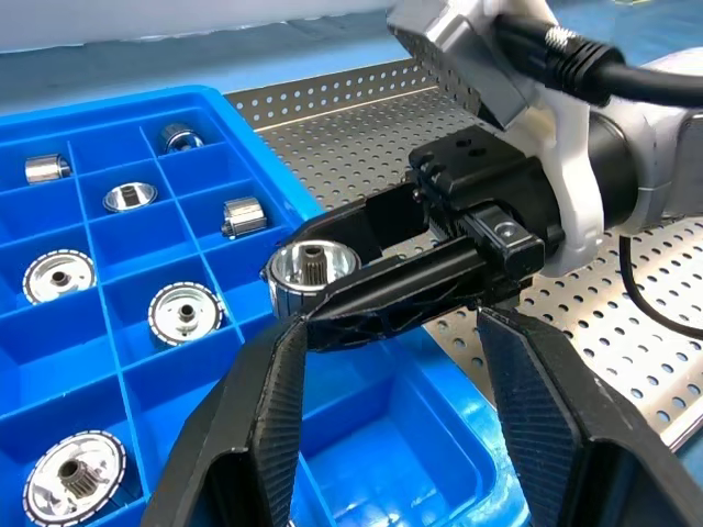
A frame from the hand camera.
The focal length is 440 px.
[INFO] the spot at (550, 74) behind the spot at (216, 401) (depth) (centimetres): 3
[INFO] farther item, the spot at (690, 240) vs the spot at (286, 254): spot at (690, 240)
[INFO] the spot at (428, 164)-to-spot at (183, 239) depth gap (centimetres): 11
